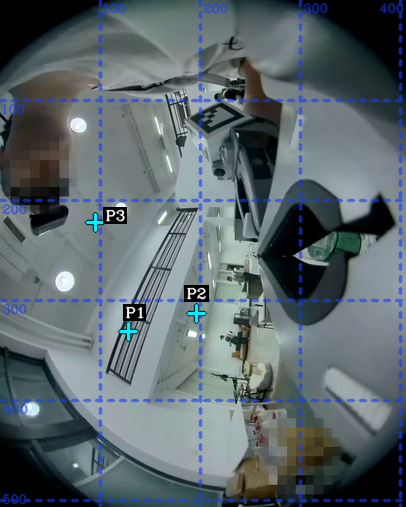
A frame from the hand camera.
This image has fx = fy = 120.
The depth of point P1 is 245 centimeters.
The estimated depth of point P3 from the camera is 351 centimeters.
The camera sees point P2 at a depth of 462 centimeters.
